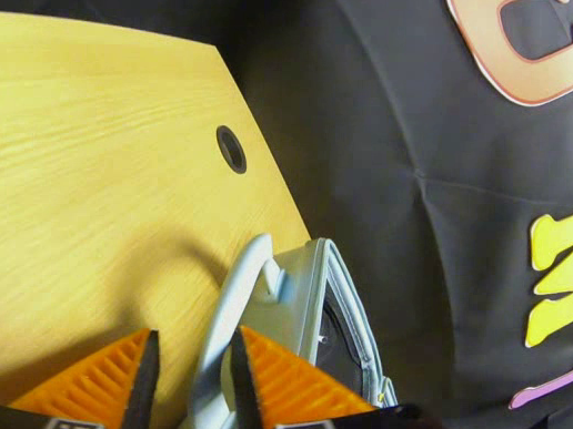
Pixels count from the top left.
Q1. Any idea how far pixel (491, 223) is from pixel (117, 3)?
A) 139 centimeters
B) 292 centimeters
C) 610 centimeters
D) 67 centimeters
A1. D

Q2. does pixel (491, 223) sit further than 20 centimeters away from the lens
A) Yes
B) No
A2. A

Q3. please estimate depth for pixel (37, 41)
A) 24 centimeters
B) 46 centimeters
C) 7 centimeters
D) 13 centimeters
A3. D

Q4. Please tell me the depth of pixel (117, 3) as seen from the camera.
A) 11 centimeters
B) 40 centimeters
C) 21 centimeters
A4. B

Q5. Assess if pixel (92, 146) is at a larger distance from the camera than pixel (129, 391).
A) No
B) Yes
A5. B

Q6. Checking: how far is pixel (373, 313) from my camera right now?
A) 30 centimeters
B) 104 centimeters
C) 56 centimeters
A6. C

